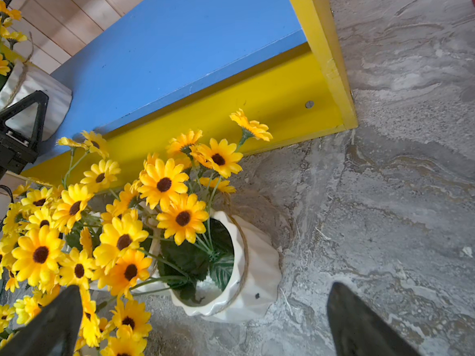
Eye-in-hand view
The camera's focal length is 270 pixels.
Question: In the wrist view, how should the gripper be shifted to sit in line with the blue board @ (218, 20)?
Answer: Right 0.9 cm, then up 7.2 cm.

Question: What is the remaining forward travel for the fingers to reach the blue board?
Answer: Approximately 22.4 cm.

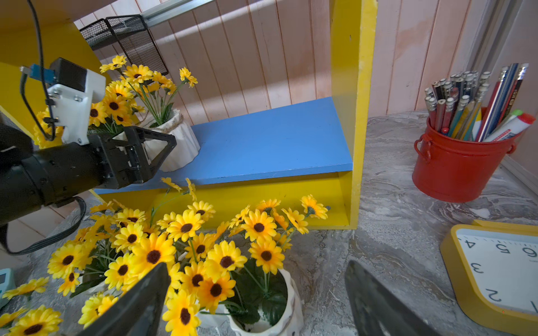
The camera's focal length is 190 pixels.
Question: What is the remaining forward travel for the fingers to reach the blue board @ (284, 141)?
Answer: Approximately 25.0 cm.

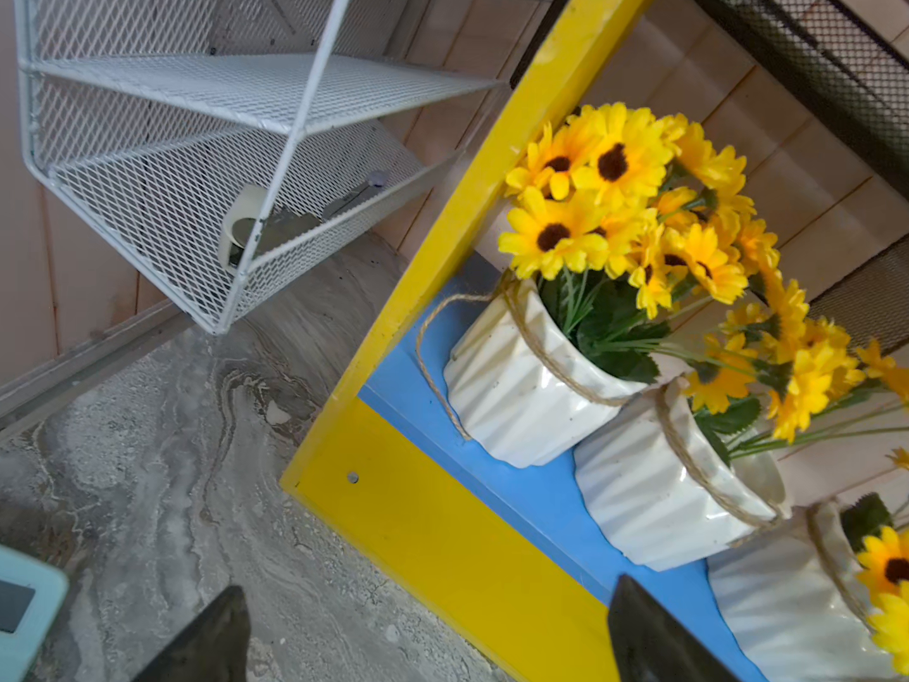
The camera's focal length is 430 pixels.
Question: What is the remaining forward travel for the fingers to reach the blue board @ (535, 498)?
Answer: Approximately 11.6 cm.

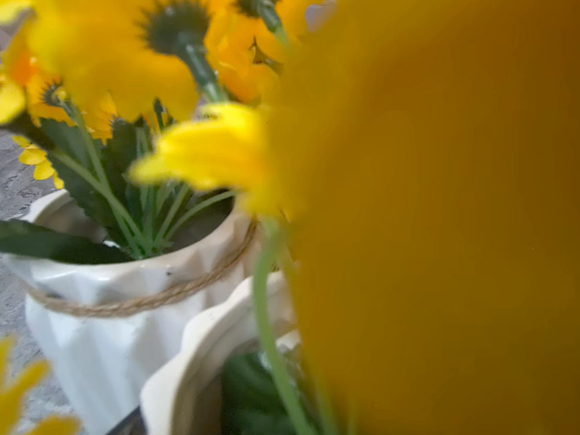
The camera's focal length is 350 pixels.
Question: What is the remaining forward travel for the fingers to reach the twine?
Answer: Approximately 2.1 cm.

